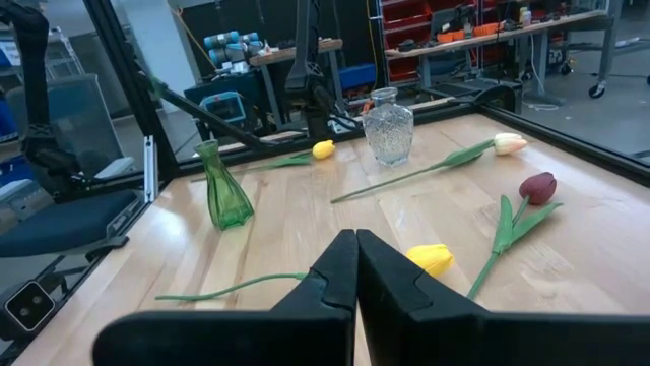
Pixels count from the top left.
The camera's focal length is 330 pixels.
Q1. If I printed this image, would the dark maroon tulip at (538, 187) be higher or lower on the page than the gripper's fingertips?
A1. higher

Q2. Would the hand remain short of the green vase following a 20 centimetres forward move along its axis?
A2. yes

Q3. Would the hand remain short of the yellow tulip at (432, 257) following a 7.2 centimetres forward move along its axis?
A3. yes

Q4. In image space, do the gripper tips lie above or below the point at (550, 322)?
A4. above

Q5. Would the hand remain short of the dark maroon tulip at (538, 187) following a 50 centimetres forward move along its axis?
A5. no

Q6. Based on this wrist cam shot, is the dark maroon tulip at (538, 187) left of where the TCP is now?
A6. no

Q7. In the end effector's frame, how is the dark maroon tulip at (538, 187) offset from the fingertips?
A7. right by 24.1 centimetres, down by 8.3 centimetres, forward by 26.5 centimetres

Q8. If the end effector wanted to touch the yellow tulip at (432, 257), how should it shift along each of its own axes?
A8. right by 8.7 centimetres, down by 11.4 centimetres, forward by 16.5 centimetres

